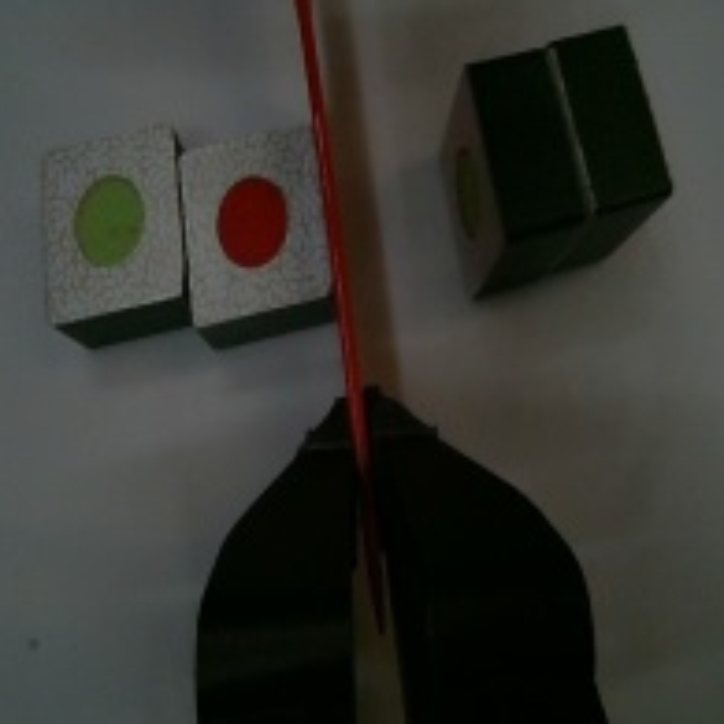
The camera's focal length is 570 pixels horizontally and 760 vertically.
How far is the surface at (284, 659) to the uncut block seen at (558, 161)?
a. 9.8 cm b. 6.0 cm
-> a
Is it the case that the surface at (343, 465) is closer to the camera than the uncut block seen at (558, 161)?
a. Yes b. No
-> a
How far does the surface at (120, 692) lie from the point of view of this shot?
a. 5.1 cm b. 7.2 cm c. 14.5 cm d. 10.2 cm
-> c
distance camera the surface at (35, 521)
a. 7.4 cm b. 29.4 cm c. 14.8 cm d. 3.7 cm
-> c
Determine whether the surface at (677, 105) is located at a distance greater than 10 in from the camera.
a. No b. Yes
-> a
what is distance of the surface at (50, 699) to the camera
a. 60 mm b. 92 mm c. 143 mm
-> c
